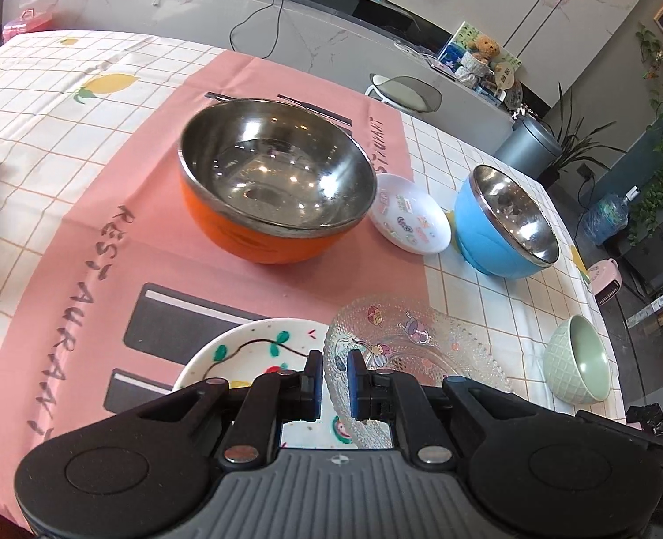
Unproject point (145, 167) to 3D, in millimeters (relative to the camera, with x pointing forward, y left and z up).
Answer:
(217, 144, 79)

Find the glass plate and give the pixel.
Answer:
[417, 338]

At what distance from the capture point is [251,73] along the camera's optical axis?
0.360m

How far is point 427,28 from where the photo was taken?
122.0 cm

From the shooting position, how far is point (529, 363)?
26.4 centimetres

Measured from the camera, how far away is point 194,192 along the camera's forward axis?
0.147 meters

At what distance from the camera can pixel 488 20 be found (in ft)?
3.576

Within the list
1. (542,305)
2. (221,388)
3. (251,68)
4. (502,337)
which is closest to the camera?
(221,388)

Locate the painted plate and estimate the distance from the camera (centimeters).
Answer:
(249, 347), 16.9 centimeters

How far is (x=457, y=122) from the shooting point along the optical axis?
4.377 feet

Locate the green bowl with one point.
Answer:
[576,360]

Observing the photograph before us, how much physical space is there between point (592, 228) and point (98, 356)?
8.395ft

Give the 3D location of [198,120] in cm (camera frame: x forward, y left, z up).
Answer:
(17.2, 8.0, 8.9)

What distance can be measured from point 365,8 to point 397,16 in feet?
0.497

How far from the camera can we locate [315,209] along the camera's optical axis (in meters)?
0.208

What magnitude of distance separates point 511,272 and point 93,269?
32.6 centimetres

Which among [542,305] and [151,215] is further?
[542,305]

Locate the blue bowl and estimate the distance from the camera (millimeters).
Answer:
(492,241), 253 millimeters

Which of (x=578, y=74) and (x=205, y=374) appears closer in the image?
(x=205, y=374)

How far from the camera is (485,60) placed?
1.178m

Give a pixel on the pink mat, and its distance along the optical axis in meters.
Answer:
(117,250), 0.175 meters

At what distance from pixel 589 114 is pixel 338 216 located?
2082 mm

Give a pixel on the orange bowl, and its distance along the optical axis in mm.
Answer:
(267,232), 152 mm
